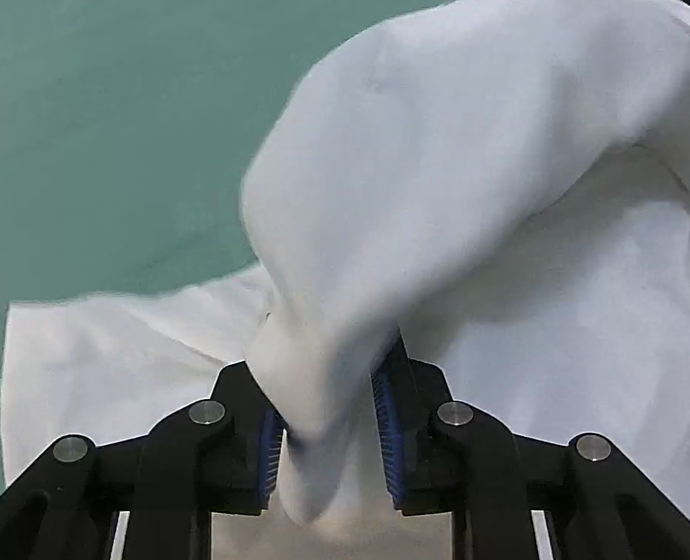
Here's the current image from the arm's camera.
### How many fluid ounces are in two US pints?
32 US fluid ounces

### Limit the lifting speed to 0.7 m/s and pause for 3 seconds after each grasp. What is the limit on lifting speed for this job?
0.7 m/s

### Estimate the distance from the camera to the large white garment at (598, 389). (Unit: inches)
Approx. 5 inches

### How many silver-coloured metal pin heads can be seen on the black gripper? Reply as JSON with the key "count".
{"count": 4}

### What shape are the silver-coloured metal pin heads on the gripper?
Round, like flat discs

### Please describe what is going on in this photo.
A black gripper with blue ridged pads has a bunched fold of white fabric between its jaws. The rest of the fabric is spread over a plain green surface, with part of it raised in a thick, soft fold.

